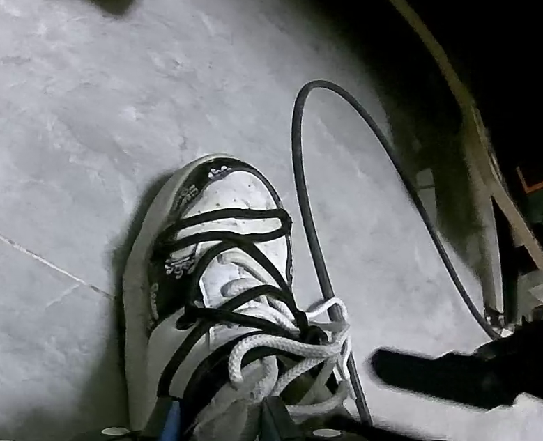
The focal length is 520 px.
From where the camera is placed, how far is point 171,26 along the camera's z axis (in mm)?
397

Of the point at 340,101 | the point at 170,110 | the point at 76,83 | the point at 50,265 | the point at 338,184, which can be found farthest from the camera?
the point at 340,101

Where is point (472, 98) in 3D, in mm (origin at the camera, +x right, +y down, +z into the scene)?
(238, -148, 572)

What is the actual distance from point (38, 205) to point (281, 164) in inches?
8.92

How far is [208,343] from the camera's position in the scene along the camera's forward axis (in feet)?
0.67

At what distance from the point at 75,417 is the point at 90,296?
0.06 m

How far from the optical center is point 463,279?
67.6cm

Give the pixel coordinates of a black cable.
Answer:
[297,154]

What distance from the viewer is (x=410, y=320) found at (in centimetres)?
50.8

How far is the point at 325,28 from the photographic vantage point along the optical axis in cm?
63.8

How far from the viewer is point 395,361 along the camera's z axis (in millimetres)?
199

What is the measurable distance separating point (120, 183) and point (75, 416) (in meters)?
0.14

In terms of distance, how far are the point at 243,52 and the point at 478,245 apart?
0.51m

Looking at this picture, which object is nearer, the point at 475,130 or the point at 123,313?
the point at 123,313

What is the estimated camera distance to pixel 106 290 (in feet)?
0.86

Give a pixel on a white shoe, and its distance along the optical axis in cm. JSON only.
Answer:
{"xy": [224, 263], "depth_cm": 23.8}

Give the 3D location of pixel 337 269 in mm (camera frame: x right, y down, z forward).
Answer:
(56, 41, 437)

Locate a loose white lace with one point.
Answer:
(278, 343)

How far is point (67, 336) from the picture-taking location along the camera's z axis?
0.23m
